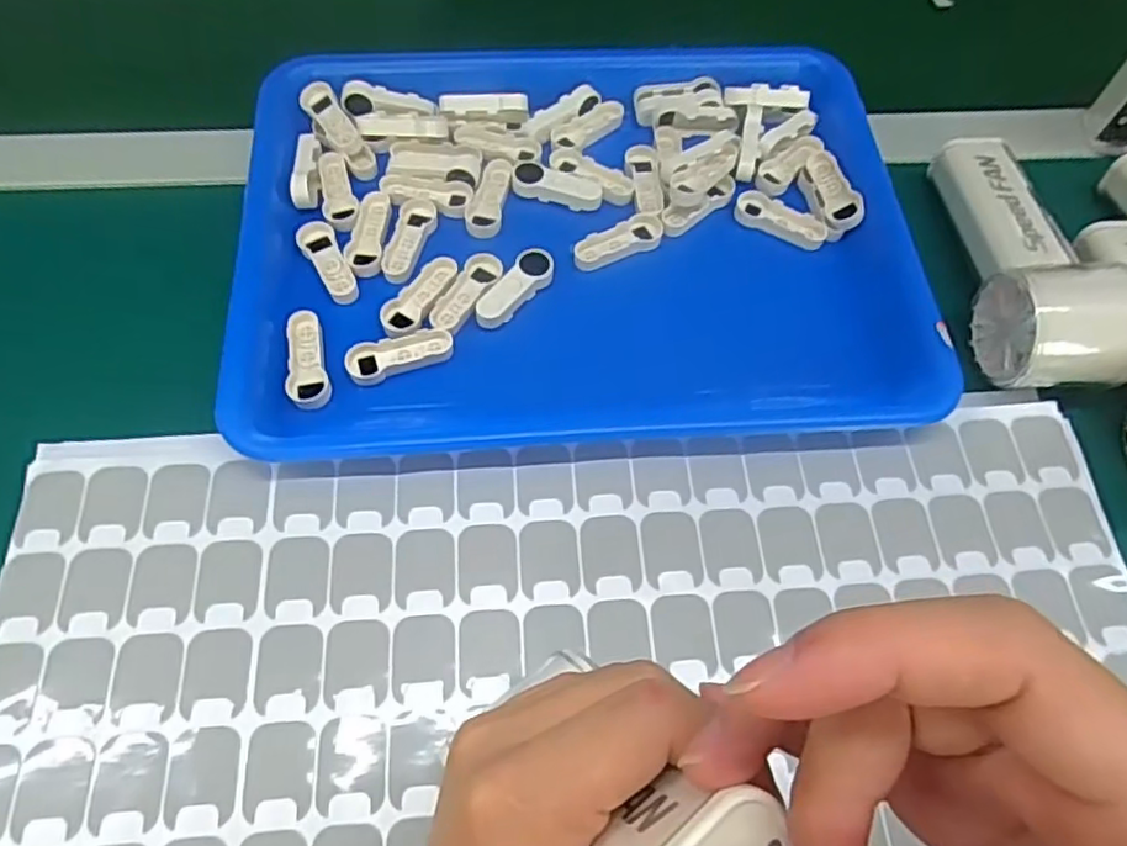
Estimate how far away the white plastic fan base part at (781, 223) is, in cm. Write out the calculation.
Endpoints: (736, 202), (827, 237)
True size ≈ 5.3 cm
Apparent size = √((827 - 736)² + (237 - 202)²) = 97 px
Focal length ≈ 770 px
Depth = focal length · true size / apparent size = 770 · 5.3 / 97 = 42.1 cm
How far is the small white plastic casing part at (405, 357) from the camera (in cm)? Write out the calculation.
Endpoints: (345, 368), (453, 344)
True size ≈ 5.3 cm
Apparent size = √((453 - 345)² + (368 - 344)²) = 111 px
Depth = focal length · true size / apparent size = 770 · 5.3 / 111 = 36.8 cm
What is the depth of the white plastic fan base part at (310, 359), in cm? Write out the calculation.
Endpoints: (308, 310), (308, 409)
True size ≈ 4.7 cm
Apparent size = 409 - 310 = 99 px
Depth = focal length · true size / apparent size = 770 · 4.7 / 99 = 36.6 cm
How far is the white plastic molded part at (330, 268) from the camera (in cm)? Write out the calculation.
Endpoints: (305, 223), (355, 300)
True size ≈ 4.7 cm
Apparent size = √((355 - 305)² + (300 - 223)²) = 92 px
Depth = focal length · true size / apparent size = 770 · 4.7 / 92 = 39.3 cm
